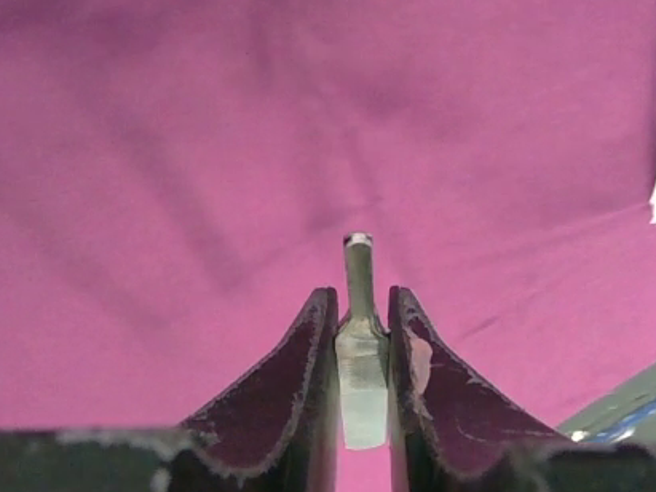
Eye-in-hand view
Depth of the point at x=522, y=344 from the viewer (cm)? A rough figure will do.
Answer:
30 cm
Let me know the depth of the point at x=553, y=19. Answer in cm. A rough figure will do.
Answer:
20 cm
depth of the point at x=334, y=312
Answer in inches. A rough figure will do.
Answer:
5 in
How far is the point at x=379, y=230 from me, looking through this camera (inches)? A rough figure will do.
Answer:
9 in
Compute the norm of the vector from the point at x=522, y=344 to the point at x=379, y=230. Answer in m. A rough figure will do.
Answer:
0.11 m
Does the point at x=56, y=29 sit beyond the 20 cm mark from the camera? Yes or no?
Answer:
no
